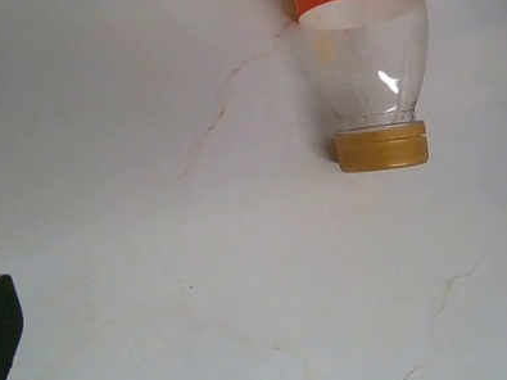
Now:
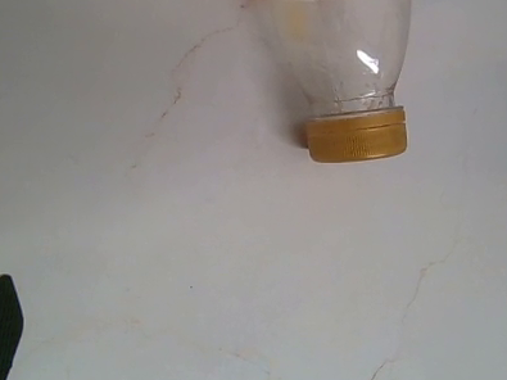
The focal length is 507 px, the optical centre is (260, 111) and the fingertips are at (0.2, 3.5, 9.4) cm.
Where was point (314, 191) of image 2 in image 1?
[344, 201]
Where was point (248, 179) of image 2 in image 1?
[285, 187]
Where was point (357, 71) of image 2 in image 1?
[380, 89]
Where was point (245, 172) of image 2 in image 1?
[282, 181]
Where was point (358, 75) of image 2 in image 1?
[381, 93]
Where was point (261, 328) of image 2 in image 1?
[298, 324]
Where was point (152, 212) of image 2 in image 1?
[200, 214]
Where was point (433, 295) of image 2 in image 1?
[461, 306]
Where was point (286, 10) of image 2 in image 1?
[316, 38]
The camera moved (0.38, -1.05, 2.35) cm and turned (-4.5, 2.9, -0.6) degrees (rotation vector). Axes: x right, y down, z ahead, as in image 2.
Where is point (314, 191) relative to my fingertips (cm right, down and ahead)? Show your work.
Same point in image 1: (344, 201)
Lens distortion: small
With the camera's turn undone = (344, 201) rotated by (4.5, -2.9, 0.6) degrees = (316, 161)
Shift in y = 161 - 191 = -30 px
Pixels from centre = 161 - 111 = 50 px
Depth = (focal length * move down - pixels from centre * move ahead) / shift = (507 * (-1.05) - 50 * 2.35) / (-30) = (-532.35 - 117.5) / (-30) = -649.85 / (-30) = 21.7 cm
Right of the camera = (x - centre x) * depth / focal length = (314 - 260) * 21.7 / 507 = 2.3 cm
Down from the camera = (y - centre y) * depth / focal length = (191 - 111) * 21.7 / 507 = 3.4 cm
From the fingertips = (right, down, depth) - fingertips = (2.3, 3.4, 21.7) - (0.2, 3.5, 9.4) = (2.1, -0.1, 12.3) cm
Is that point where the fingertips would close? no
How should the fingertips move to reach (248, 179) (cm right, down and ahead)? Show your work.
Same point in image 1: (285, 187)
Lens distortion: small
With the camera's turn undone = (285, 187) rotated by (4.5, -2.9, 0.6) degrees = (259, 147)
Shift in y = 147 - 179 = -32 px
Pixels from centre = 147 - 111 = 36 px
Depth = (focal length * move down - pixels from centre * move ahead) / shift = (507 * (-1.05) - 36 * 2.35) / (-32) = (-532.35 - 84.6) / (-32) = -616.95 / (-32) = 19.3 cm
Right of the camera = (x - centre x) * depth / focal length = (248 - 260) * 19.3 / 507 = -0.5 cm
Down from the camera = (y - centre y) * depth / focal length = (179 - 111) * 19.3 / 507 = 2.6 cm
From the fingertips = (right, down, depth) - fingertips = (-0.5, 2.6, 19.3) - (0.2, 3.5, 9.4) = (-0.7, -0.9, 9.9) cm
Is that point where the fingertips would close? no
